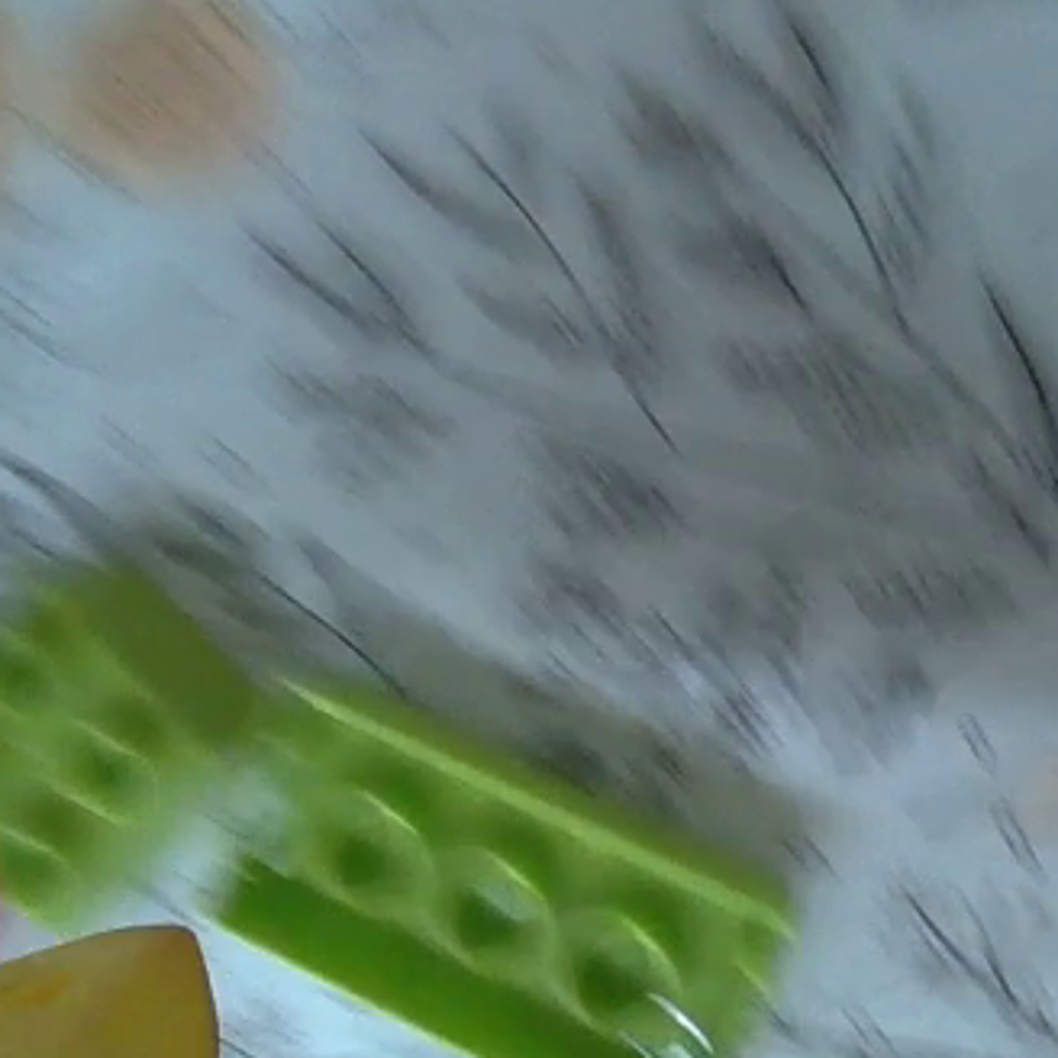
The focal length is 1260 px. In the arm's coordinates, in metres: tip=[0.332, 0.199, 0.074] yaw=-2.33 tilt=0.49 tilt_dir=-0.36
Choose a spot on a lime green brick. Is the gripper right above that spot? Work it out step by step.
Lime green brick: pixel (537, 927)
Going straight down, the gripper lands at: (767, 809)
Gap right in the image ≈ -0.026 m
Gap up in the image ≈ -0.012 m
Image right, in the arm's axes = (cos(yaw), sin(yaw)) = (cos(-2.33), sin(-2.33)) = (-0.688, -0.725)
Image up, in the arm's axes = (-sin(yaw), cos(yaw)) = (0.725, -0.688)
Move = gap right × image right + gap up × image up = -0.026 × (-0.688, -0.725) + (-0.012) × (0.725, -0.688) = (0.009, 0.027) m
Target = tip + move = (0.332, 0.199) + (0.009, 0.027) = (0.341, 0.226) m
Length of the move = √(0.009² + 0.027²) = 0.028 m
Lined up (within 0.02 m)? 0.028 ≥ 0.02, so no
